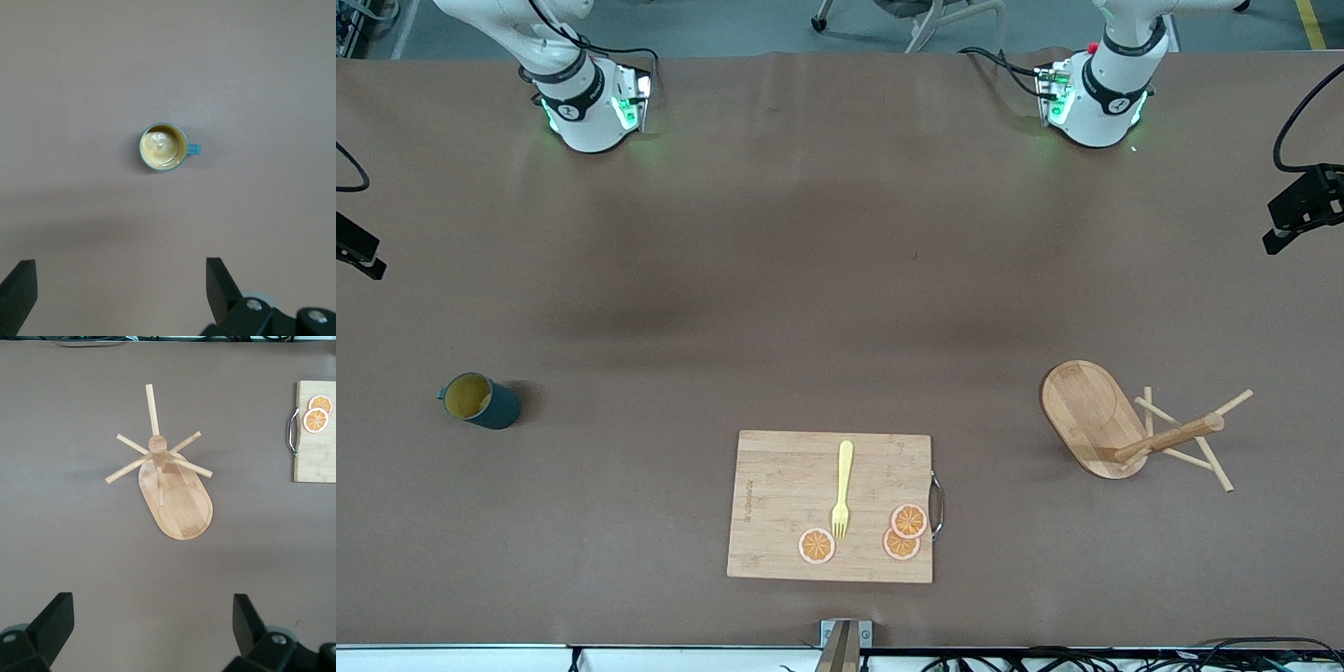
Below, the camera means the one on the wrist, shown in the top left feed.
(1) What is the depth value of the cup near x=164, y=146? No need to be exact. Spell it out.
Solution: fifty-seven centimetres
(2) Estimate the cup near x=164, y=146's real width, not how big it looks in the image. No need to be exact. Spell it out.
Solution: nine centimetres
